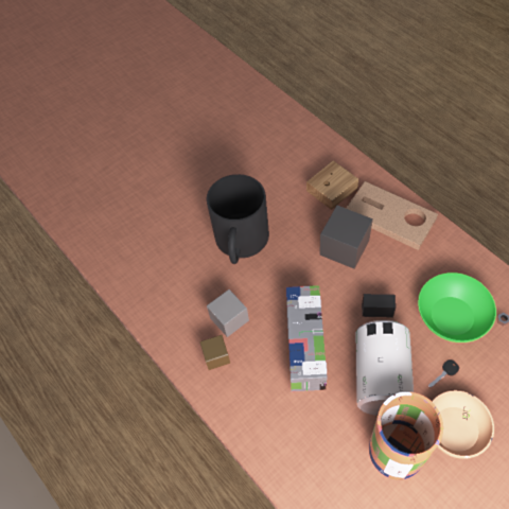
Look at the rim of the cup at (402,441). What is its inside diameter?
roughly 7 cm
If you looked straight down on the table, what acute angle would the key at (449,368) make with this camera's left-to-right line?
roughly 36°
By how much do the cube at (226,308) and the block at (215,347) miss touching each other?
roughly 1 cm
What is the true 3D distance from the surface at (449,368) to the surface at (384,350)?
roughly 12 cm
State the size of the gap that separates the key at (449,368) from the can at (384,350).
roughly 4 cm
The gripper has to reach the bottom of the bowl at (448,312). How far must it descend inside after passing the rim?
roughly 3 cm
